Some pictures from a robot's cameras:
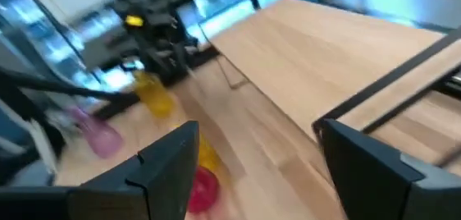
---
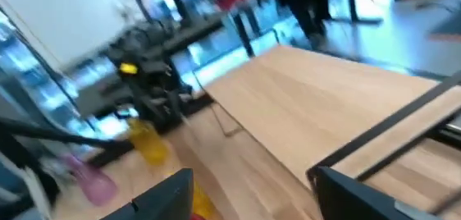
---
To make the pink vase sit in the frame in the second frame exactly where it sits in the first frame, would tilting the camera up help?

no

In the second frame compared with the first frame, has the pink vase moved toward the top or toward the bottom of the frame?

toward the bottom

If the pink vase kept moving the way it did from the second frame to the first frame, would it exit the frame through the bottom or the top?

the top

